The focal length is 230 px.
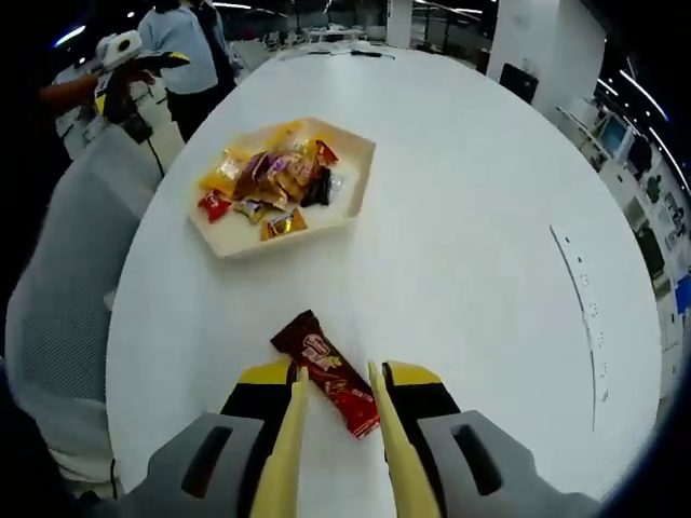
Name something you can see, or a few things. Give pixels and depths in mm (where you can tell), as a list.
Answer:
- person [190, 42]
- pale hexagonal tray [351, 194]: 220 mm
- long white strip [588, 324]
- large white oval table [464, 216]: 217 mm
- grey mesh chair [64, 270]

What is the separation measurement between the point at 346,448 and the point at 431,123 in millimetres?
456

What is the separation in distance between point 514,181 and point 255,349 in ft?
1.275

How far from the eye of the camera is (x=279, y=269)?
19.1cm

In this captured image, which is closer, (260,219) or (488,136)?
(260,219)

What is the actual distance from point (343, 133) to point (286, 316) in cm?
21.7

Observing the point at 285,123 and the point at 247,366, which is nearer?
the point at 247,366

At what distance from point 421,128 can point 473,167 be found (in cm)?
11.3

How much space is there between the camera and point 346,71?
0.518 metres

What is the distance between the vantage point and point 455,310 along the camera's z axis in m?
0.169

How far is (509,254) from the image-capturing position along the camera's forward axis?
0.193 m

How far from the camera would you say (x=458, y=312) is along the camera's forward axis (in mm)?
168

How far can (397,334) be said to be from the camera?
162mm

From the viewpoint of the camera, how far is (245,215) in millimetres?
215

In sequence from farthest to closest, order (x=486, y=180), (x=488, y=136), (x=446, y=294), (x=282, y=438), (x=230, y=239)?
1. (x=488, y=136)
2. (x=486, y=180)
3. (x=230, y=239)
4. (x=446, y=294)
5. (x=282, y=438)

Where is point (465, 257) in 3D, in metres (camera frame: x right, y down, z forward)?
(0.117, -0.006, 0.193)

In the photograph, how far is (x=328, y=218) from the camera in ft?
0.679

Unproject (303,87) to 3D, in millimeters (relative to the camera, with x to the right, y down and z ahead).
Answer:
(-92, -430, 433)
